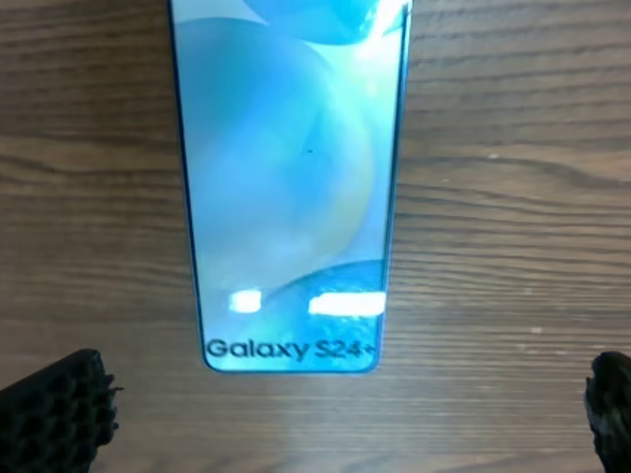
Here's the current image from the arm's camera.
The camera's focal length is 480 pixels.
Prompt: The phone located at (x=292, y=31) — how much sideways and how much up or down to line up? Answer in a sentence.
Response: To face the phone head-on, the hand should translate 0.013 m to the left and 0.056 m up.

Prompt: What's the along-axis gap between the gripper tips and the phone? Answer in a sentence.
Response: The approach-axis offset between the TCP and the phone is 0.089 m.

